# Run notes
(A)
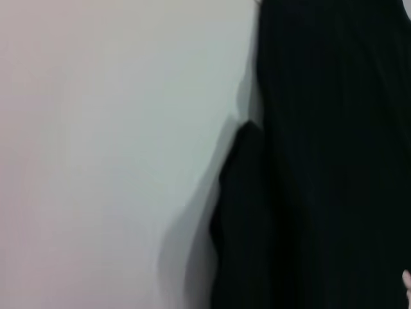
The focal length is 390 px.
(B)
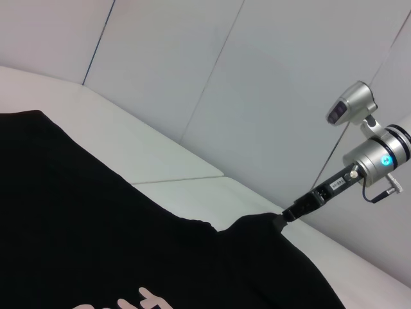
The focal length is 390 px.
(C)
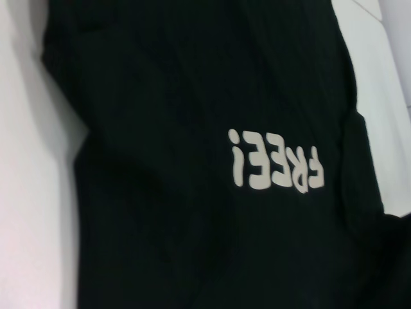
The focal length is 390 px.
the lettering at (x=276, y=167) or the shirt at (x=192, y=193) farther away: the lettering
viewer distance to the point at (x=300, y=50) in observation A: 34.4cm
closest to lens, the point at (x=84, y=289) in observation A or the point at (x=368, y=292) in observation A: the point at (x=84, y=289) in observation A
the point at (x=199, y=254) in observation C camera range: 27.2cm
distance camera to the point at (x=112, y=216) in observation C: 22.4cm
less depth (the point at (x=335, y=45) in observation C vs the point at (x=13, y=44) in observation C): the point at (x=13, y=44) in observation C
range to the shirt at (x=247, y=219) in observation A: 22.2cm
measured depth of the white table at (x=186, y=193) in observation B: 73.0cm
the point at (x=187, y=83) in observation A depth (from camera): 24.4cm
